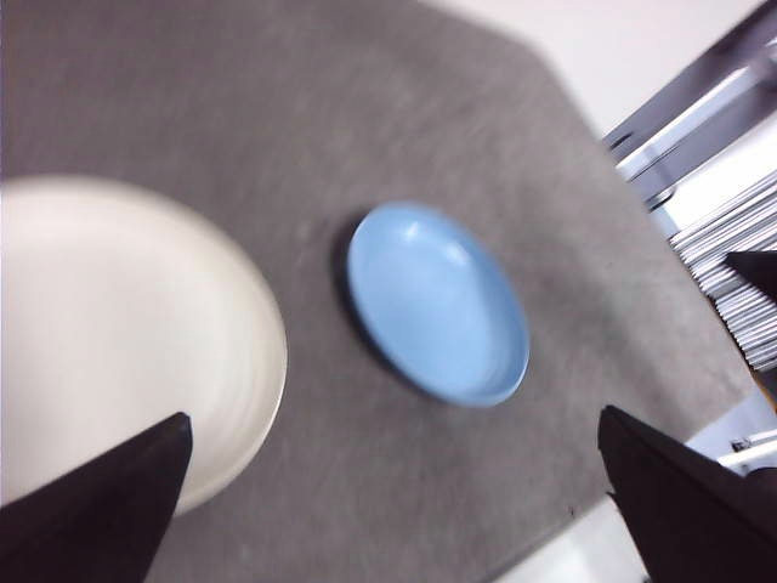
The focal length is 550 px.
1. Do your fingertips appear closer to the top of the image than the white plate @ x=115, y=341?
no
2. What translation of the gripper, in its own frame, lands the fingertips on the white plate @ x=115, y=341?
left: 16.3 centimetres, down: 6.8 centimetres, forward: 18.4 centimetres
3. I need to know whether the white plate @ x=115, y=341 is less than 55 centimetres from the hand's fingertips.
yes
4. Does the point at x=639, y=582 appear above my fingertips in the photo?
no
